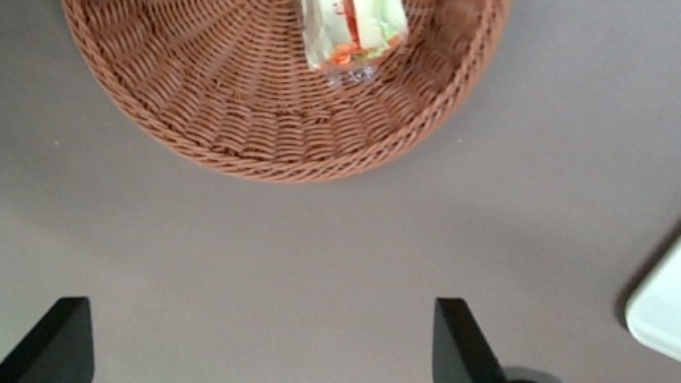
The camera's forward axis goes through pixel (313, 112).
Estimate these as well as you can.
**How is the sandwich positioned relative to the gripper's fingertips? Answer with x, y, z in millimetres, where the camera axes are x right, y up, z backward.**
33, 109, -171

